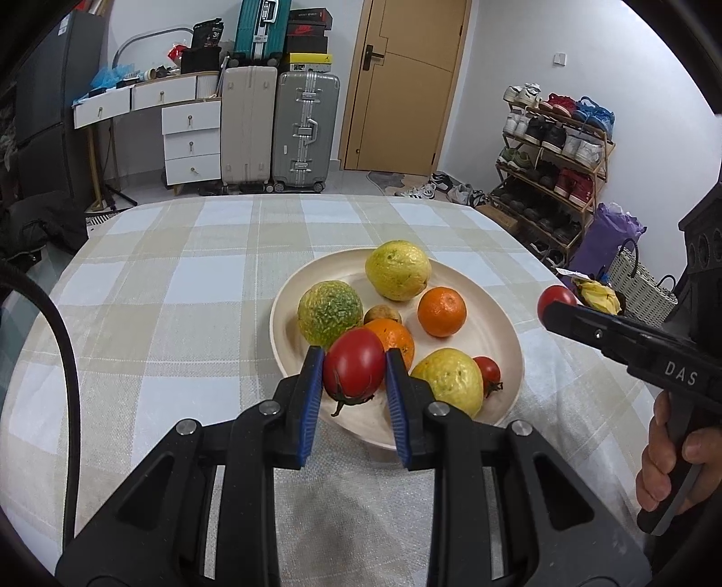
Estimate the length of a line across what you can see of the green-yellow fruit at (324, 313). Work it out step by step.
Real size ≈ 4.5 cm
Opposite edges: (300, 332), (355, 291)
Size in the image = √((355 - 300)² + (332 - 291)²) = 69 px
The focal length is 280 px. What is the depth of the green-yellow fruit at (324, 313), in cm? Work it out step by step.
Depth = focal length · real size / size in the image = 280 · 4.5 / 69 = 18.3 cm
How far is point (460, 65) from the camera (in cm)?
164.6
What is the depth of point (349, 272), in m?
0.260
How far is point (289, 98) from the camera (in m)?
1.215
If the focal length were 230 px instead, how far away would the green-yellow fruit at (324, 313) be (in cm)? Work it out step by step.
Depth = focal length · real size / size in the image = 230 · 4.5 / 69 = 15.0 cm
